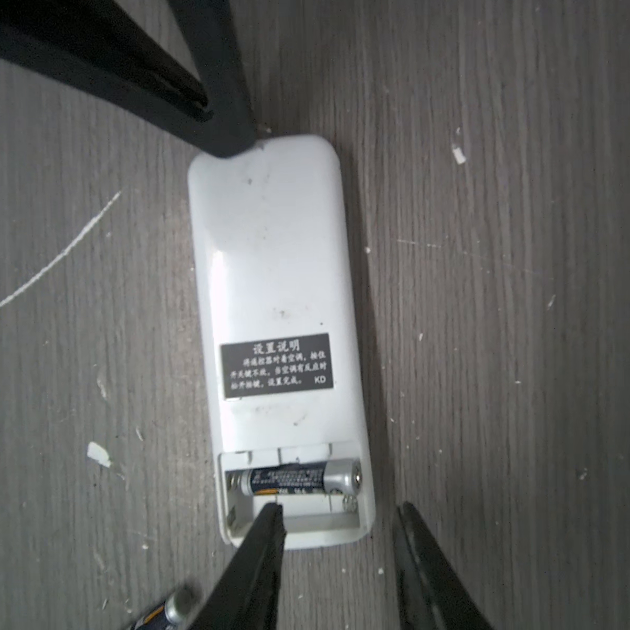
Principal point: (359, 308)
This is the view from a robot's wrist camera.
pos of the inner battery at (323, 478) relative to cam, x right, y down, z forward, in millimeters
(-6, 48, 115)
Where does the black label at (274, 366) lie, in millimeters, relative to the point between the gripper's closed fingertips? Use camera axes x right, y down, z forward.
(-22, -36, 23)
